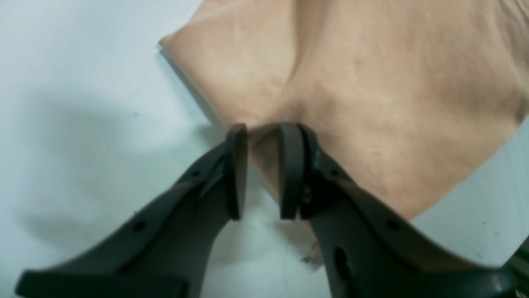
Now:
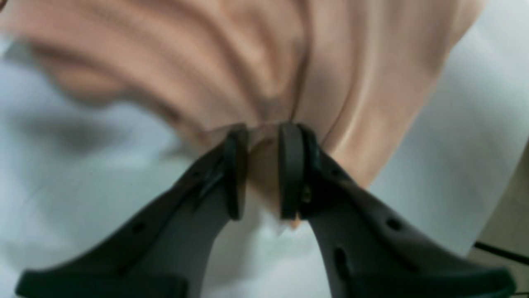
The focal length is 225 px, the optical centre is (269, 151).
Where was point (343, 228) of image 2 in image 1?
on the gripper
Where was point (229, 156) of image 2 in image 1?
on the gripper
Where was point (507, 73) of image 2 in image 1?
out of view
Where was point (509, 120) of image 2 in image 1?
out of view
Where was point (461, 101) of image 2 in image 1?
out of view
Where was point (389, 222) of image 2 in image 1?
on the gripper
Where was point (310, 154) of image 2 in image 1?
on the gripper
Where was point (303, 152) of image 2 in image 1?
on the gripper
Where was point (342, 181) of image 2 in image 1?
on the gripper
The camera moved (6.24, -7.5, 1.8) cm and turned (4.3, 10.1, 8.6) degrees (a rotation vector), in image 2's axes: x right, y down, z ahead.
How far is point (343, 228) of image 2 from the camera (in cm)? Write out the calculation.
In image 1: it moves with the camera, so can't triangulate
Depth by eye ≈ 7.4 cm
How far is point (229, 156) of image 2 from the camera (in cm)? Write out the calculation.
In image 1: it moves with the camera, so can't triangulate
Depth by eye ≈ 9.0 cm
